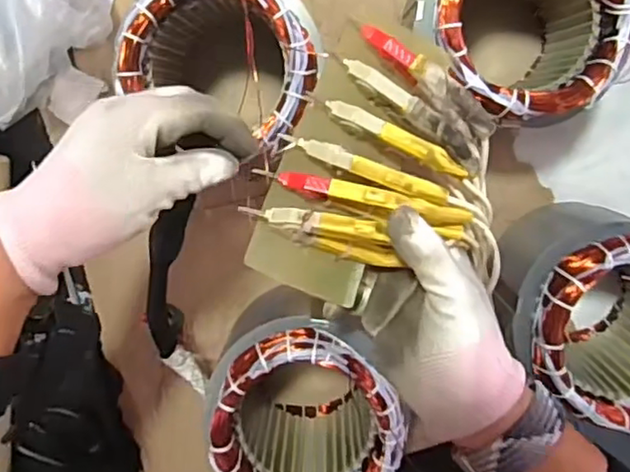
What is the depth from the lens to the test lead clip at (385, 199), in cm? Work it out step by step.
Opposite edges: (276, 176), (468, 224)
Real span across the view ≈ 11.7 cm
Apparent span = √((468 − 276)² + (224 − 176)²) = 198 px
Focal length ≈ 630 px
Distance = focal length × real span ÷ apparent span = 630 × 11.7 ÷ 198 = 37.2 cm
